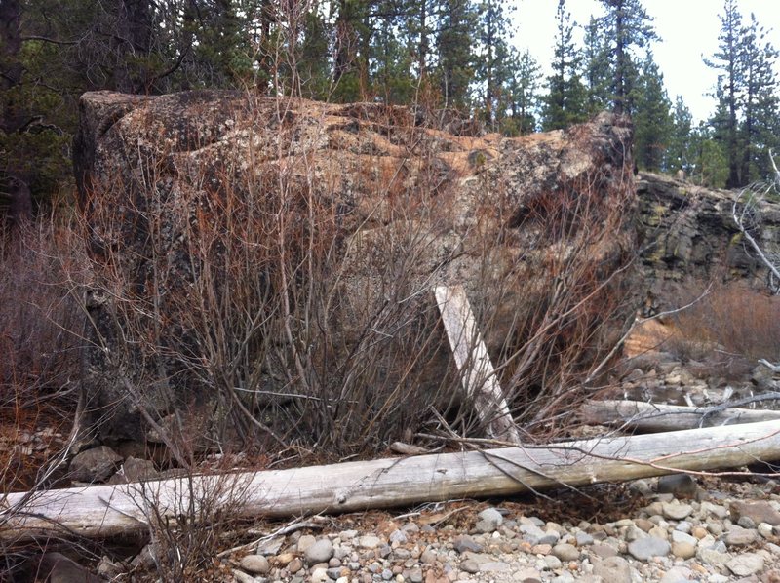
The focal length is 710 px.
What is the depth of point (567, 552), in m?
4.074
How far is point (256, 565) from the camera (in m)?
3.861
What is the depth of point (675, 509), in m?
4.668
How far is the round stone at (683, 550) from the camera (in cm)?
415.2
